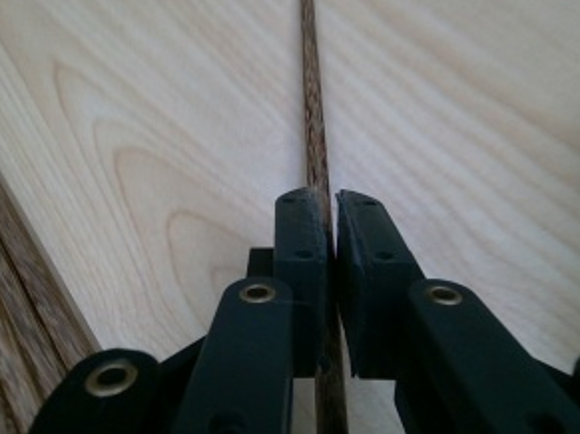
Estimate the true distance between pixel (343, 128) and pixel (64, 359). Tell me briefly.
Around 4.1 in.
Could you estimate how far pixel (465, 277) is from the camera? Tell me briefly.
Somewhere near 4.8 in.
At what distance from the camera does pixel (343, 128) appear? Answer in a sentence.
I'd estimate 5.7 in.
